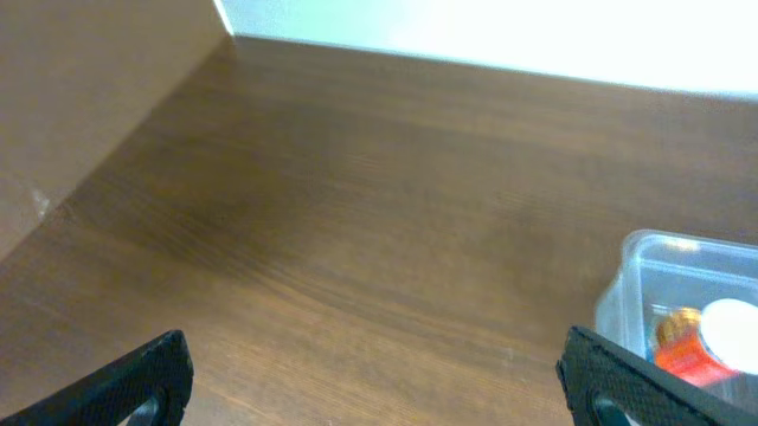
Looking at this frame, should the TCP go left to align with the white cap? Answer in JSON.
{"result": false}
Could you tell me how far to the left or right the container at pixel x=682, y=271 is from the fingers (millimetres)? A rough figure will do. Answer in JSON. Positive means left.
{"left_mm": -224}
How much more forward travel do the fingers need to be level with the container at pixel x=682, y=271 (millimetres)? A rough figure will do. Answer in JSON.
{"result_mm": 165}
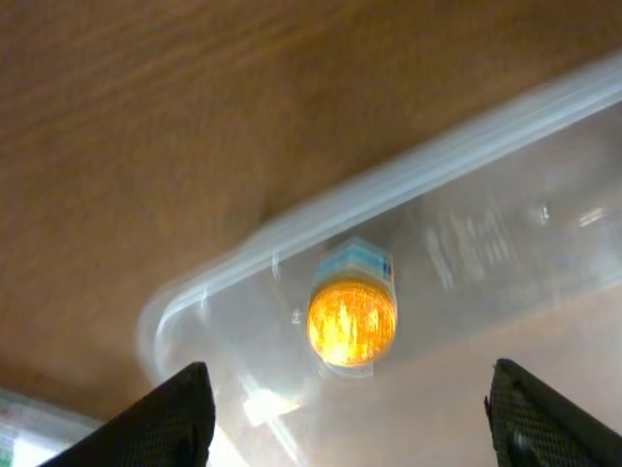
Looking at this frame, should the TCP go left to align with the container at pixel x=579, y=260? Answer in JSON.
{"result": false}
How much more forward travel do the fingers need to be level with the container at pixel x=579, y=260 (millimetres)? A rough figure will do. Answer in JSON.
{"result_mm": 128}
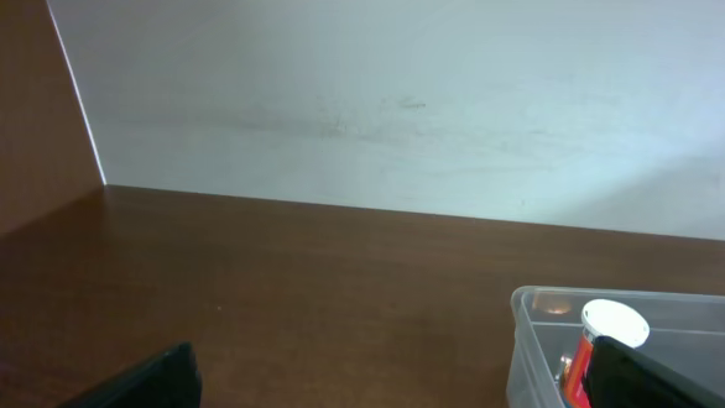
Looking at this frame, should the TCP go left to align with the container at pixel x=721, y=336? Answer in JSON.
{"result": false}
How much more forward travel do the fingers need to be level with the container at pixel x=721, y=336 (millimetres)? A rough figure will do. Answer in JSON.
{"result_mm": 182}
